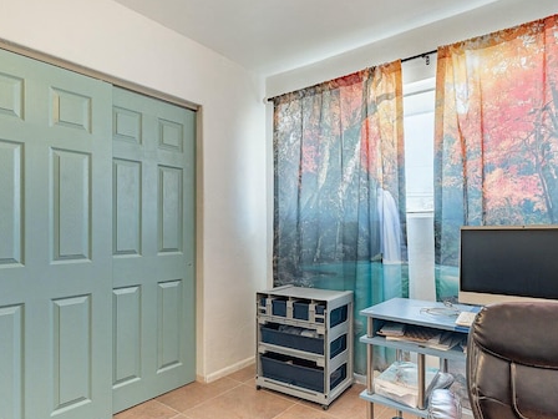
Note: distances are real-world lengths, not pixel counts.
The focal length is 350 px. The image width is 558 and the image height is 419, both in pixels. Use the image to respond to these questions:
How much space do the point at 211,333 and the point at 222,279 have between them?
0.43m

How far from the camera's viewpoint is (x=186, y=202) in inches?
113

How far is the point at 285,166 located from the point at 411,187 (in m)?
1.16

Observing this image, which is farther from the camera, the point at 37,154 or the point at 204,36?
the point at 204,36

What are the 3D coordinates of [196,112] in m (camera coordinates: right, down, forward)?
(-0.64, -0.76, 2.98)

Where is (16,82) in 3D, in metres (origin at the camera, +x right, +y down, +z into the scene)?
(-1.36, -0.66, 2.10)

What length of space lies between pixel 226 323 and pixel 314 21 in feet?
7.91

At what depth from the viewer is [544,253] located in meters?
1.48

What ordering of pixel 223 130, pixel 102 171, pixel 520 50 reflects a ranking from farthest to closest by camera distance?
pixel 223 130, pixel 102 171, pixel 520 50

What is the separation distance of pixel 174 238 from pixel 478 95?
232 cm

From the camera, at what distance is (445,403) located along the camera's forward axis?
1117 mm

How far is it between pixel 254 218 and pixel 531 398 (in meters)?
2.54

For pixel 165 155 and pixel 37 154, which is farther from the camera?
pixel 165 155

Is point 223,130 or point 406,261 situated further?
point 223,130

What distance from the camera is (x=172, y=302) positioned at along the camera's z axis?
2.76m

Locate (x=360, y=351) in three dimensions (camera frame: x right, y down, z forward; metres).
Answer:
(0.64, 1.10, 2.64)

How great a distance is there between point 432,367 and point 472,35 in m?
2.17

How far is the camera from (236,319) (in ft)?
10.2

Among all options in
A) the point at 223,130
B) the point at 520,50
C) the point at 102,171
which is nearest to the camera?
the point at 520,50

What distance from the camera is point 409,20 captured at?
239 cm

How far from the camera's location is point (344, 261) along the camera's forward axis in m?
2.75

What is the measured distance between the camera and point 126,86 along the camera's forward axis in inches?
101

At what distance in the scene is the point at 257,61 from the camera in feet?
10.4
